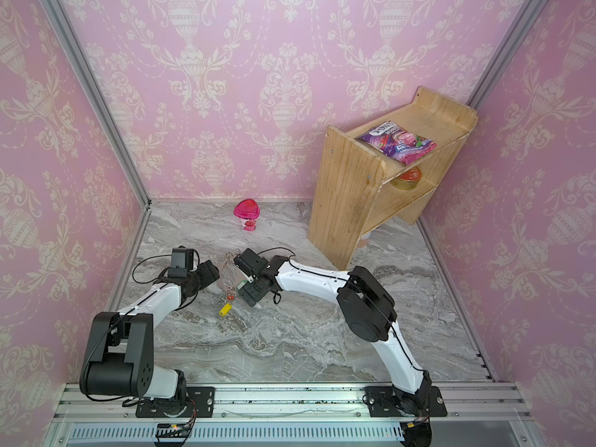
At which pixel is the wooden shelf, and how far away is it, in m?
(357, 191), 0.754 m
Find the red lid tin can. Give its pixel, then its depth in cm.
(408, 180), 94.9 cm
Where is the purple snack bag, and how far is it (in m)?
(393, 140), 0.731 m
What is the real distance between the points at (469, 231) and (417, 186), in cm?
22.9
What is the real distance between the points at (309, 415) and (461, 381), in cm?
43.4
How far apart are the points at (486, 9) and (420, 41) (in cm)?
16.0
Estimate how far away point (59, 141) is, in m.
0.768
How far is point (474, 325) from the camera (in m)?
0.925
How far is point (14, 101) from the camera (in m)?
0.633
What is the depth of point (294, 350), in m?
0.833
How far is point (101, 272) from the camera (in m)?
0.952
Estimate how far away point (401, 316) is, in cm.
90.2
